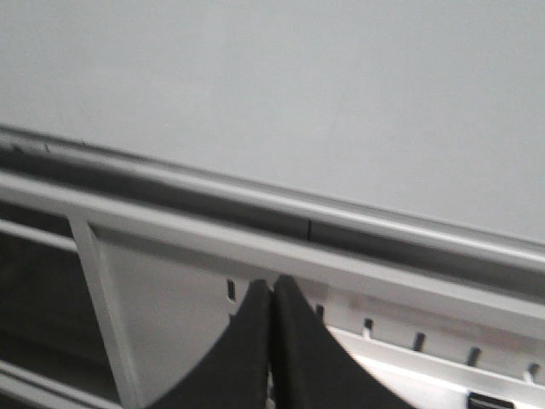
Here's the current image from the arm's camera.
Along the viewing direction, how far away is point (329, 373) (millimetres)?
Estimated at 70 millimetres.
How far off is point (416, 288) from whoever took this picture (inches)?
Looks like 11.7 inches.
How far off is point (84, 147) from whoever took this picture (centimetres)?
It's 33.0 centimetres away.
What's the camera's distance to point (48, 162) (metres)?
Around 0.349 metres.
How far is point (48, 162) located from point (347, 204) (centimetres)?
They're about 24.8 centimetres apart.
